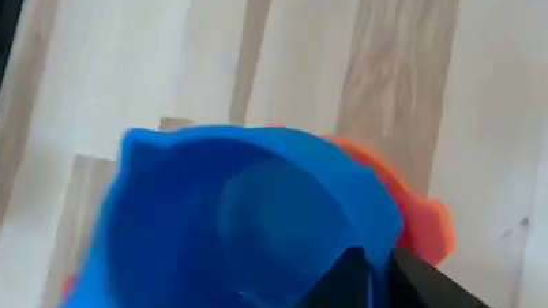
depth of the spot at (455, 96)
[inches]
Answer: 7.7in
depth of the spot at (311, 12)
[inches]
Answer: 8.9in
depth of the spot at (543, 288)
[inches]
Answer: 6.6in
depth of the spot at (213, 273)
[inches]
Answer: 5.5in
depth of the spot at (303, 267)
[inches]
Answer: 5.2in
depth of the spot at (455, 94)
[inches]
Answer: 7.7in
